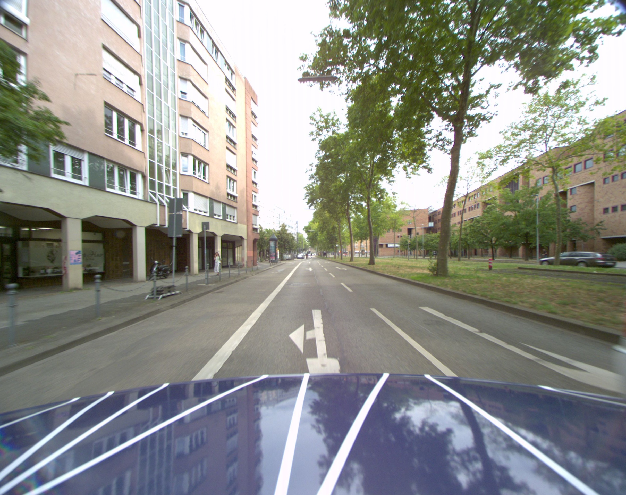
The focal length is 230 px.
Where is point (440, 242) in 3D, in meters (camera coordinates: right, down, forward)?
(6.10, -0.23, 11.43)

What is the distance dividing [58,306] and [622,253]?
49826mm

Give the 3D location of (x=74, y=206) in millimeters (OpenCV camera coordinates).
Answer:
(-10142, -1737, 9819)

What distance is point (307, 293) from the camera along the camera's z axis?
9947 mm

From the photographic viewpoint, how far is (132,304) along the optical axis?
768cm

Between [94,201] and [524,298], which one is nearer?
[524,298]

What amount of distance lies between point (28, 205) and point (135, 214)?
4.25m

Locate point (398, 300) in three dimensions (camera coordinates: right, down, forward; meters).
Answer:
(2.87, 1.79, 7.86)

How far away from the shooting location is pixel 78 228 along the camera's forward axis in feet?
32.5

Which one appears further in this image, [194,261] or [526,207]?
[526,207]

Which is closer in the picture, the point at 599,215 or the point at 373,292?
the point at 373,292

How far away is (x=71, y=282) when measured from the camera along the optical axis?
31.4 feet

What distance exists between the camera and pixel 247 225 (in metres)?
25.7

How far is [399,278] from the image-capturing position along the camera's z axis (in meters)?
13.0

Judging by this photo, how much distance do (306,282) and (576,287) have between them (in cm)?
1090

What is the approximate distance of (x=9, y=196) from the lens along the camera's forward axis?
7933 millimetres

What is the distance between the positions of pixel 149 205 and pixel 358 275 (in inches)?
541

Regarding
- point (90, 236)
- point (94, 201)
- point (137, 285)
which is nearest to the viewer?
point (94, 201)

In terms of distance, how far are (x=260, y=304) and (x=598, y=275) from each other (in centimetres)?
1767

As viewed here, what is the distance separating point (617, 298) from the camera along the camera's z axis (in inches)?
256

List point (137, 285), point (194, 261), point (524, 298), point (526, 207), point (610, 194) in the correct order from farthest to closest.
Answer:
point (610, 194) → point (526, 207) → point (194, 261) → point (137, 285) → point (524, 298)

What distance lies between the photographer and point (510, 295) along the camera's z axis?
7506 millimetres

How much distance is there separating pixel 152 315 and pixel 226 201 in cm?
1677
